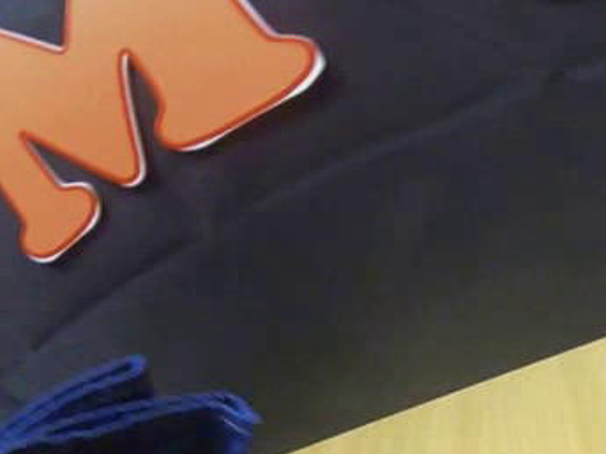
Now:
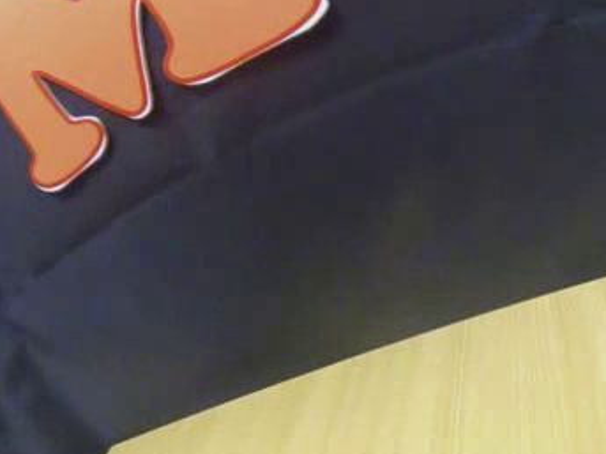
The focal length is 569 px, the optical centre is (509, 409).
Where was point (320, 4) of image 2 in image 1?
[315, 63]
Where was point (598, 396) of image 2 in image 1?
out of view
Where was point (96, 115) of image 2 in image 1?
[87, 182]
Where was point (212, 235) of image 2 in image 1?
[214, 306]
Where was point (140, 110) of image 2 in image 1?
[133, 177]
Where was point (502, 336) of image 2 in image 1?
[515, 399]
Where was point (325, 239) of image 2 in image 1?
[330, 308]
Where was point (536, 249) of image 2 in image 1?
[543, 311]
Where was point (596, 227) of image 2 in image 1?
[602, 285]
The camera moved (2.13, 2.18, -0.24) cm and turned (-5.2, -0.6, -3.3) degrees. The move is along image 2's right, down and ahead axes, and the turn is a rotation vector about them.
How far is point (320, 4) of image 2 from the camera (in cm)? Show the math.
In image 1: (315, 63)
Lens distortion: too large to triangulate
Estimated depth ≈ 32.1 cm
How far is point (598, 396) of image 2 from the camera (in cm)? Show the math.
In image 1: out of view, so can't triangulate
Estimated depth ≈ 45.1 cm
